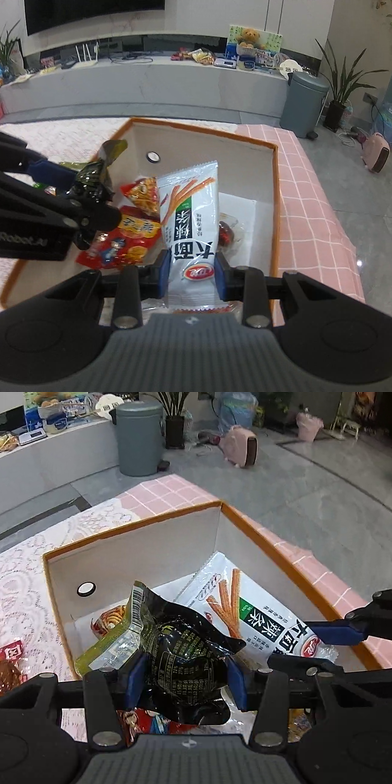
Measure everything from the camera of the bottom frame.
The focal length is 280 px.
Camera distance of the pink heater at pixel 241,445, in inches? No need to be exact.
about 55 in

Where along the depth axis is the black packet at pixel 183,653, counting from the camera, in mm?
about 131 mm

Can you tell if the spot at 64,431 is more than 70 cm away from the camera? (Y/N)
Y

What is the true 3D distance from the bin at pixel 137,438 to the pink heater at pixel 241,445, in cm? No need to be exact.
about 58 cm

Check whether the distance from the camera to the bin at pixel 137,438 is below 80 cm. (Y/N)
N

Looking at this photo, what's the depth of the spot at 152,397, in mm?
about 1401 mm

